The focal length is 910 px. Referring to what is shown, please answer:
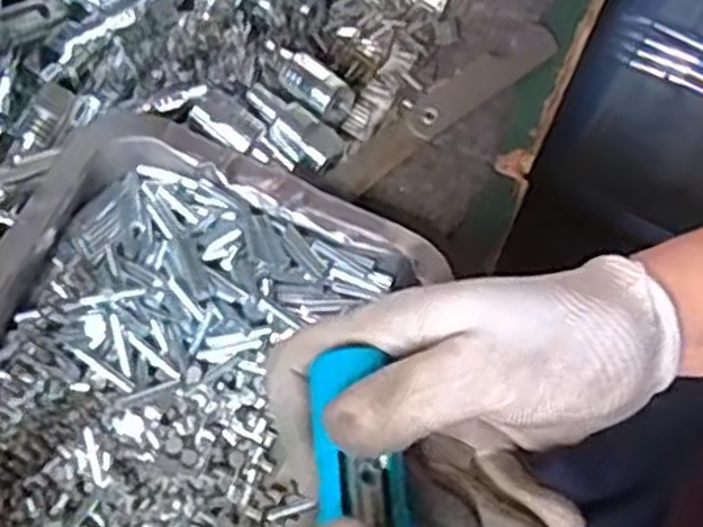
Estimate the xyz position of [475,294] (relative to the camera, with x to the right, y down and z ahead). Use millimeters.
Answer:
(40, 11, 291)

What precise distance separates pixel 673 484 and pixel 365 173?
23.1 cm

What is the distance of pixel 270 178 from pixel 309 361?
0.127 m

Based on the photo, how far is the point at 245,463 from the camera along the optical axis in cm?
37.5

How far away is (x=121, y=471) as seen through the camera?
1.226ft

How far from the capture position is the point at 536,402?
0.893ft

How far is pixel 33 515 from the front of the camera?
1.191 ft

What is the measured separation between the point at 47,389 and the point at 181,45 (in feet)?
0.556

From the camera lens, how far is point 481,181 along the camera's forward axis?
0.434 m

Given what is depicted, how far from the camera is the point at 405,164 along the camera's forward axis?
433 millimetres

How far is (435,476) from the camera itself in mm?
299

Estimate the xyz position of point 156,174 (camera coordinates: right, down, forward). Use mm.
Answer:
(-88, -39, 421)

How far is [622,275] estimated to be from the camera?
30.3cm

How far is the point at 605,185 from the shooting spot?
0.693 metres

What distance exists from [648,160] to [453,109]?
1.182ft

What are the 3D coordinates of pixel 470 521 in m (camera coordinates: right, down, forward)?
(0.038, 0.082, 0.283)

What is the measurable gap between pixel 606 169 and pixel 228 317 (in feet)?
1.389

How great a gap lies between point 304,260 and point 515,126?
0.126m
